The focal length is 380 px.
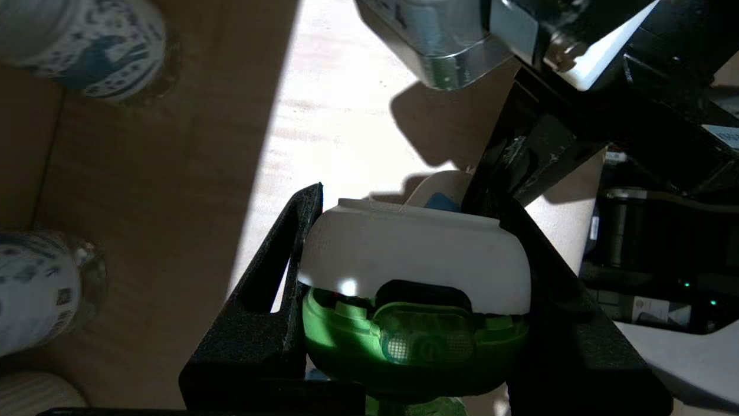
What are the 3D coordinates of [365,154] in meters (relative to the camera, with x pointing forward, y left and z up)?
(0.235, 0.003, 0.033)

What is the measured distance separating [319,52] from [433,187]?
0.373 feet

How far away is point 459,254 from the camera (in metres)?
0.082

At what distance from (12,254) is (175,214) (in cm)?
8.1

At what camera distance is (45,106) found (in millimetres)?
255

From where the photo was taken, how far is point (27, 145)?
9.90 inches

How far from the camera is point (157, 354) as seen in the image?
24.2 cm

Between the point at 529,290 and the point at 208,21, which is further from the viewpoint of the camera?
the point at 208,21

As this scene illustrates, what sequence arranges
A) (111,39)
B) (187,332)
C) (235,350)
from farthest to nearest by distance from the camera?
(187,332), (111,39), (235,350)

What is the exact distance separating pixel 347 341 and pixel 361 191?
0.533 ft

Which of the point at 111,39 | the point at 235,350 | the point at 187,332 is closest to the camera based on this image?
the point at 235,350

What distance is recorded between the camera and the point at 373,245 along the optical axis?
82 millimetres

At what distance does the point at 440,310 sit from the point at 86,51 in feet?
0.719

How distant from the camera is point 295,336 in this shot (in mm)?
79

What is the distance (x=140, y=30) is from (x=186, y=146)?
7.0 cm

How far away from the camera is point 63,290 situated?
21.5 centimetres

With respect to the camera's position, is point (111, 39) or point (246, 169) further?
point (246, 169)

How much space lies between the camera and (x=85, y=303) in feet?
0.768

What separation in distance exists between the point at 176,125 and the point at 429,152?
0.166 meters

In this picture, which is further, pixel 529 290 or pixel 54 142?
pixel 54 142

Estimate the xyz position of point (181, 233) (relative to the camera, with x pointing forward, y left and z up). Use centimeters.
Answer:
(24.5, 12.2, -1.7)

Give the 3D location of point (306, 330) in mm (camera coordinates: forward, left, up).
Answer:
(81, 13, -26)

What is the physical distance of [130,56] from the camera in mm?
212
